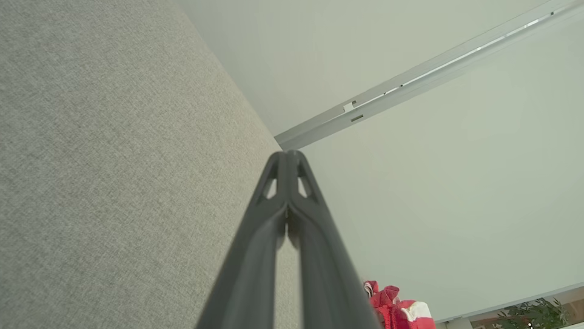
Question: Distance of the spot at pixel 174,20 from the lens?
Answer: Approx. 14 in

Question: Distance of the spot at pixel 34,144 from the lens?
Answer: Approx. 6 in

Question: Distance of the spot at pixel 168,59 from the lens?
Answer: Approx. 12 in

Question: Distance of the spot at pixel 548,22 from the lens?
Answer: Approx. 25 in

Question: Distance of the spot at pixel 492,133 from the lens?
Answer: Approx. 31 in

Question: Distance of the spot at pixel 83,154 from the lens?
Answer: Approx. 7 in

